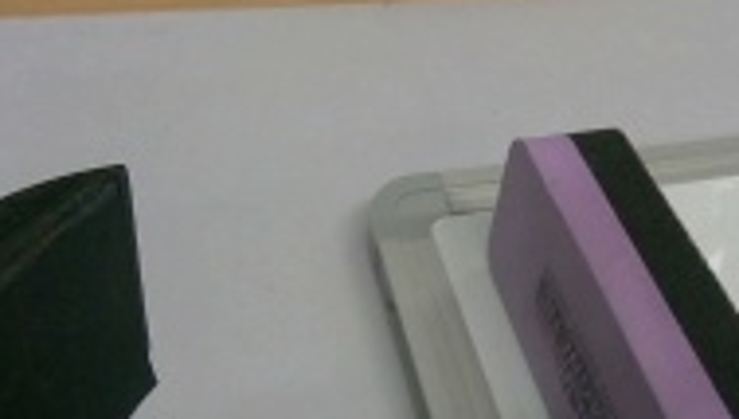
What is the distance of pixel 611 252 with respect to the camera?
17.9cm

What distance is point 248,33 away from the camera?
0.330 meters

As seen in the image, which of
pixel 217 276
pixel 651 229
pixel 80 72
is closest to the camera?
pixel 651 229

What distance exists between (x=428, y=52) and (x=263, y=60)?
62mm

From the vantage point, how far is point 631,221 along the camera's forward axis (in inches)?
7.31

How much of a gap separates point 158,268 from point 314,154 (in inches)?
2.52

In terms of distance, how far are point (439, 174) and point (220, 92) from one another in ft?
0.293

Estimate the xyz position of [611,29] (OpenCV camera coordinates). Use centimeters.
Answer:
(10.2, -7.5, 34.4)

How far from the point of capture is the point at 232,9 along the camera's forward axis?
0.341 m

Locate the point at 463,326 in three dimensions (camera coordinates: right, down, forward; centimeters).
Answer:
(2.5, 3.1, 22.5)

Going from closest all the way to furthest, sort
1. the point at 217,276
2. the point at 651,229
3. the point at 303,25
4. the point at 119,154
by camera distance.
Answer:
the point at 651,229 < the point at 217,276 < the point at 119,154 < the point at 303,25

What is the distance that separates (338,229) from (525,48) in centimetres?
12.1

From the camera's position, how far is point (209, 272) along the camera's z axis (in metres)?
0.249

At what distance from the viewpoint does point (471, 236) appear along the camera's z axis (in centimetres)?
25.0

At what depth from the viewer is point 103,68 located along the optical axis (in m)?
0.310

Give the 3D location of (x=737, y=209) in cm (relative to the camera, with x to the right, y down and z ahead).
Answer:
(11.8, 0.0, 26.1)

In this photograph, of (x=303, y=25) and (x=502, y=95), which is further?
(x=303, y=25)

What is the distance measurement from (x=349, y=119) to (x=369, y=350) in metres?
0.095

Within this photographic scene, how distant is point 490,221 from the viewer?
0.834 feet

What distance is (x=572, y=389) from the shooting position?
191 millimetres

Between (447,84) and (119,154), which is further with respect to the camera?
(447,84)

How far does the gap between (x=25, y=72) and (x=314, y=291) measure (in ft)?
0.456

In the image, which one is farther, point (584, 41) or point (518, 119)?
point (584, 41)
